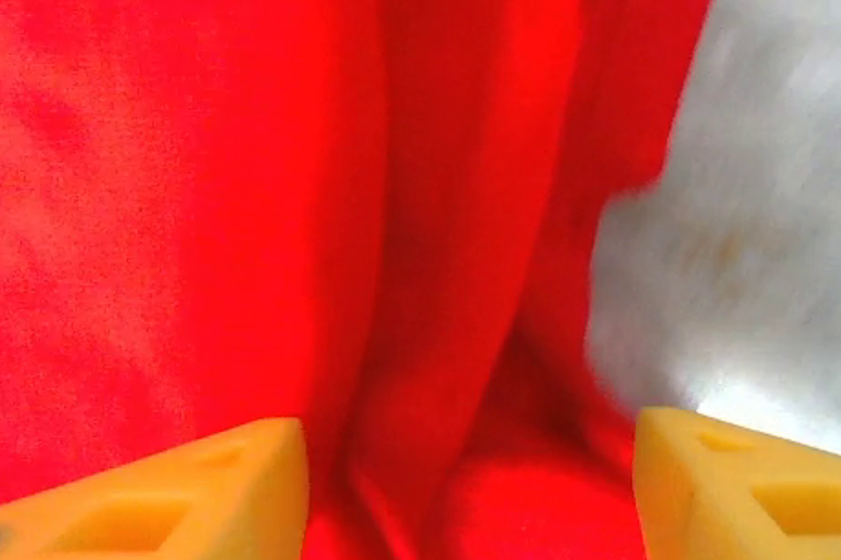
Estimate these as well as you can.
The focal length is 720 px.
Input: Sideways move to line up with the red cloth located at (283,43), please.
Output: 0.029 meters left
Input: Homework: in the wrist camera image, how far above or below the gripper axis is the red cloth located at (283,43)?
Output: 0.043 meters up
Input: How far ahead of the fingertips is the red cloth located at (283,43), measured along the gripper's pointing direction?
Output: 0.043 meters
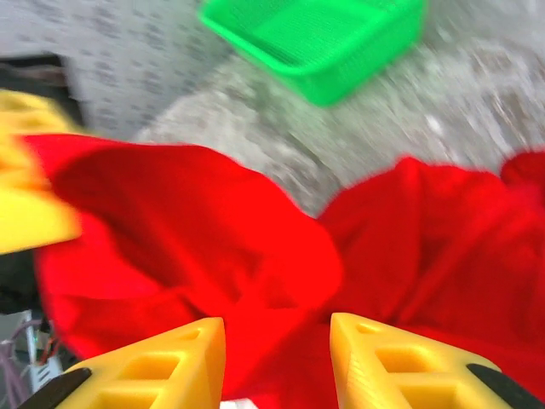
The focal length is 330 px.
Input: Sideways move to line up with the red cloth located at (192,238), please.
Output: 0.035 meters left
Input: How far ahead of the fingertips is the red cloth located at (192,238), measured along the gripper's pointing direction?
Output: 0.052 meters
